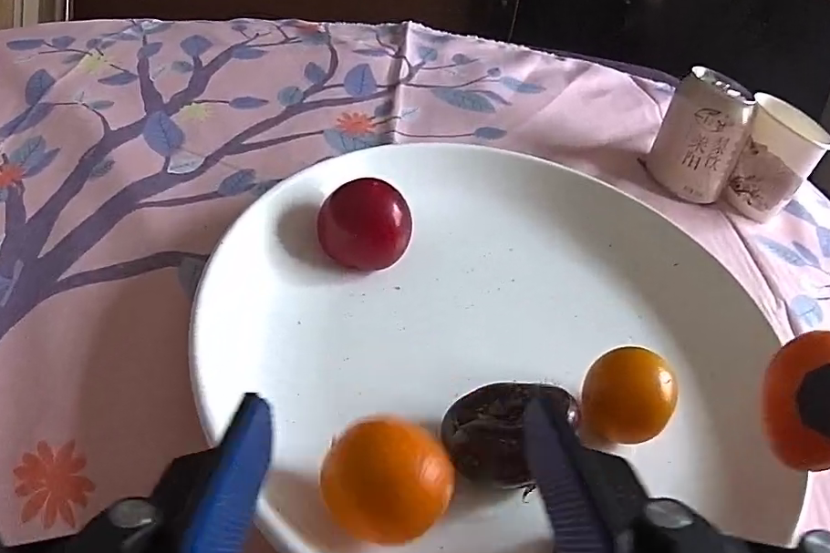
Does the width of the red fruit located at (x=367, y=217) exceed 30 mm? Yep
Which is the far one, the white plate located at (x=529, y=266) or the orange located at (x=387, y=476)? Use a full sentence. Depth comparison of the white plate located at (x=529, y=266) and the orange located at (x=387, y=476): the farther is the white plate.
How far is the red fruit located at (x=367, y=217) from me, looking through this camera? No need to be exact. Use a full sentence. The camera sees the red fruit located at (x=367, y=217) at a depth of 231 mm.
